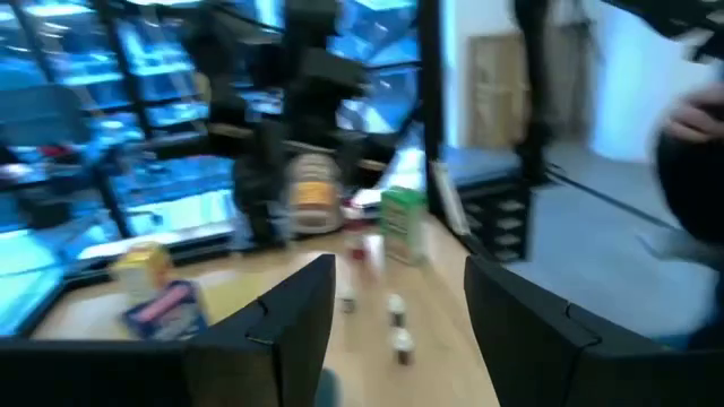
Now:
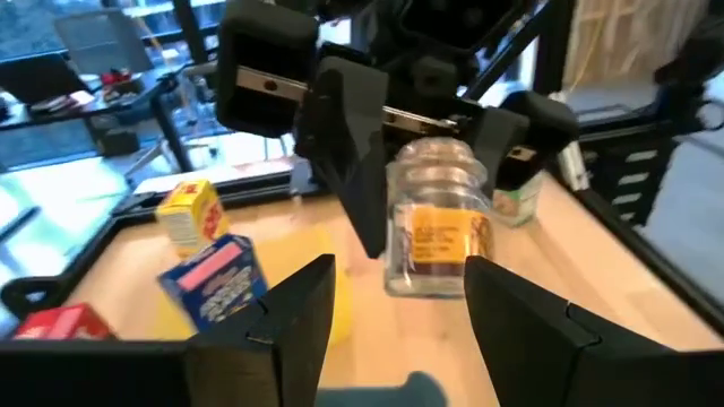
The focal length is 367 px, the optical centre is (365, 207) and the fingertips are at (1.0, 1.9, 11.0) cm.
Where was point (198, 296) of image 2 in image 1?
[154, 326]
